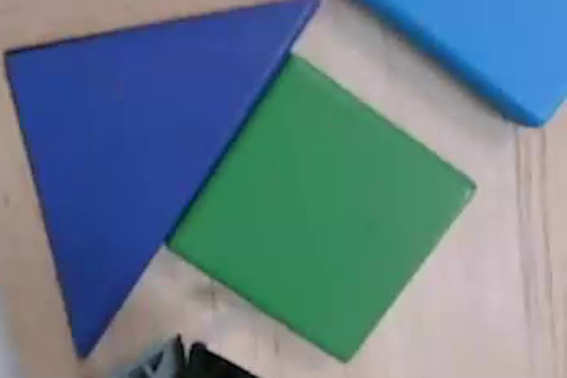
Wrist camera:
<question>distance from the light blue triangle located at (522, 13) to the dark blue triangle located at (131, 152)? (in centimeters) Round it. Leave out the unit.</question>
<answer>6</answer>
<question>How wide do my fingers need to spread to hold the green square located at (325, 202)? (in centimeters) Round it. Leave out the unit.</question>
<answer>4</answer>
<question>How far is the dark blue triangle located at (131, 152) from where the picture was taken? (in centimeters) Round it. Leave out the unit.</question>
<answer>11</answer>
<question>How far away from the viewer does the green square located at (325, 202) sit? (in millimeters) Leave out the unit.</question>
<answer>116</answer>
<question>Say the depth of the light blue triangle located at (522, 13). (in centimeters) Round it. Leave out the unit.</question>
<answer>11</answer>
